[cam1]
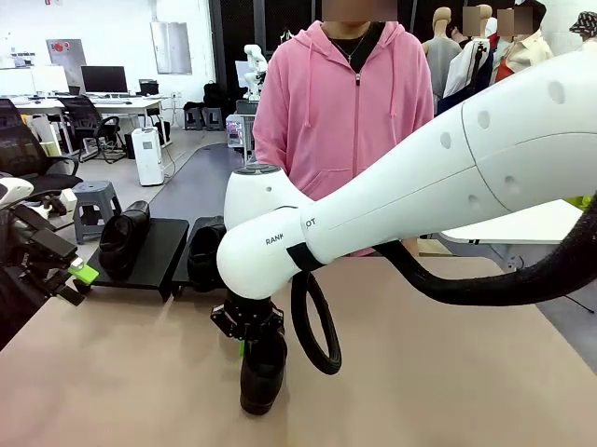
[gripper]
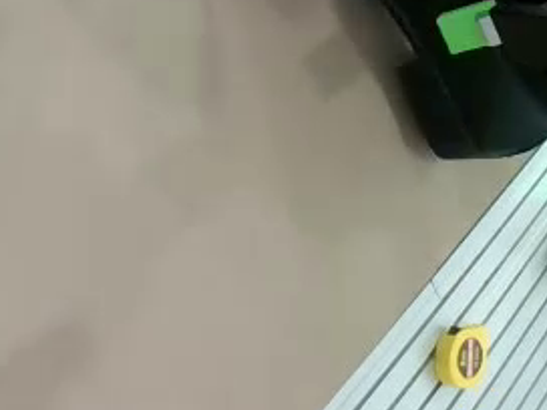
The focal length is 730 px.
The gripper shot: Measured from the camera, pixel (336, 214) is 417 millimetres away.
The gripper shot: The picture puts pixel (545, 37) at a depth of 295 millimetres.
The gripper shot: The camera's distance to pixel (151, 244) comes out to 344 millimetres.
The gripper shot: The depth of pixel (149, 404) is 339 millimetres.
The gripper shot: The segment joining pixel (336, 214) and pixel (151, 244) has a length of 120 millimetres.
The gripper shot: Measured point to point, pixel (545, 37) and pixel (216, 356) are 220 millimetres apart.
